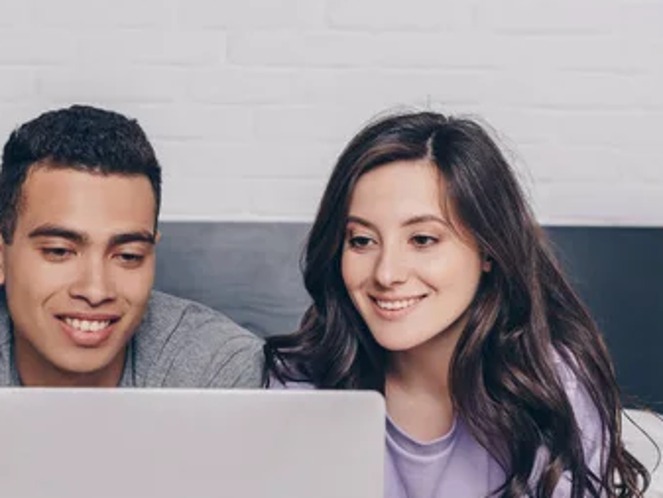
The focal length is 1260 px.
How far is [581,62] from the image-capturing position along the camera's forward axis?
2.65 m

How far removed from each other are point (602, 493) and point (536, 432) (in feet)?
0.68

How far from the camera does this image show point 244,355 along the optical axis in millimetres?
1688

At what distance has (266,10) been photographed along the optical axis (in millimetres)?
2577

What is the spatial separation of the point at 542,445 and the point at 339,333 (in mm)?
309

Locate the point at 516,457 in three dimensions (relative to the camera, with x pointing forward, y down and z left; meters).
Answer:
(1.54, 0.25, -0.22)

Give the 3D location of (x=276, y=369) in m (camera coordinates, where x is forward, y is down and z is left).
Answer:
(1.68, 0.16, 0.07)

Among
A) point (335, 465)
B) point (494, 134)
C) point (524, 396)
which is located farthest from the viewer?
point (494, 134)

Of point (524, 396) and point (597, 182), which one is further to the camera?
point (597, 182)

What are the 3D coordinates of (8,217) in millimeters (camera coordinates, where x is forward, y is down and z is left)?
(1639, -42, 425)

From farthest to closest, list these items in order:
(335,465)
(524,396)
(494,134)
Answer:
(494,134)
(524,396)
(335,465)

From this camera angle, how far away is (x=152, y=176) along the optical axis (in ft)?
5.42

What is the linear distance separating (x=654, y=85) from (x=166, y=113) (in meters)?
1.00

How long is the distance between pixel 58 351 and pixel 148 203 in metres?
0.22

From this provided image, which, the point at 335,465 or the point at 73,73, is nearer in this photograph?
the point at 335,465

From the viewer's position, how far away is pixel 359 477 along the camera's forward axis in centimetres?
98

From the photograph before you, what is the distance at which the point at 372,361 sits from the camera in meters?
1.70

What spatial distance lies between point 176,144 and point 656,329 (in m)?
1.04

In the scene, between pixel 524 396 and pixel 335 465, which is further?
pixel 524 396

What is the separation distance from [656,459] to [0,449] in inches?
52.9

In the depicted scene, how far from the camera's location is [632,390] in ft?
8.41

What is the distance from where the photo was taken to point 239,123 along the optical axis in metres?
2.57

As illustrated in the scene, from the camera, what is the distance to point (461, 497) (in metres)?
1.59
